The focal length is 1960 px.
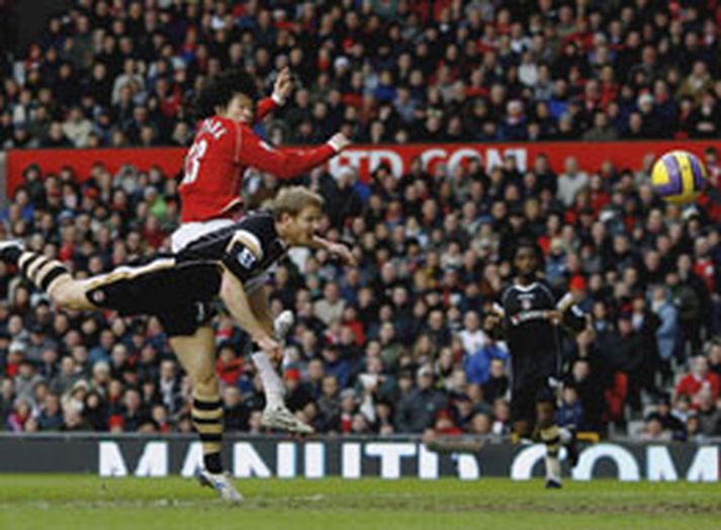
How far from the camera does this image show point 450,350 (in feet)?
74.5

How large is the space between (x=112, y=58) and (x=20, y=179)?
2354mm

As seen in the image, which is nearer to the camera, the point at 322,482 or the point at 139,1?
the point at 322,482

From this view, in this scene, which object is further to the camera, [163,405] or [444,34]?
[444,34]

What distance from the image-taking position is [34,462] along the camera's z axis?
21141 millimetres

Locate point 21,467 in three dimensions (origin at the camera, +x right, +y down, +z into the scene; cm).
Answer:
(-365, 218, 2112)

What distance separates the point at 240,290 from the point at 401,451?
7.65 m

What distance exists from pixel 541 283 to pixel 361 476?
3.87 m

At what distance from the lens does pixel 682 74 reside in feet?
86.3

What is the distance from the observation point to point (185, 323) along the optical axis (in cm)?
1407

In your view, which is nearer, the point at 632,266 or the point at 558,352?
the point at 558,352

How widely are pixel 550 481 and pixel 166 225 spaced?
10472 millimetres

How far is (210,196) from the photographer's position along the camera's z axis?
47.3ft

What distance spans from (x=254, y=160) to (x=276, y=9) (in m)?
15.3

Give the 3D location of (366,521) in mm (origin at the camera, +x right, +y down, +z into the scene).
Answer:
(37, 1571, 12023)

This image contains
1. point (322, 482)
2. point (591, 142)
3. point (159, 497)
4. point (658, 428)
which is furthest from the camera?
point (591, 142)

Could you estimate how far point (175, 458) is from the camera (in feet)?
69.3

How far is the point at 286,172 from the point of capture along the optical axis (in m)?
14.0

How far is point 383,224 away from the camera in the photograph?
82.7 ft

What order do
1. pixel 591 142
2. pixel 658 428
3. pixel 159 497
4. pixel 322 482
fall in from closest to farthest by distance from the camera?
pixel 159 497, pixel 322 482, pixel 658 428, pixel 591 142

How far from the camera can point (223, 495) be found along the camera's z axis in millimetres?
13727

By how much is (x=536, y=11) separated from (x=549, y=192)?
3759 mm

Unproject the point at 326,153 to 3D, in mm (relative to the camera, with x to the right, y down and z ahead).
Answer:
(-247, -801, 14070)
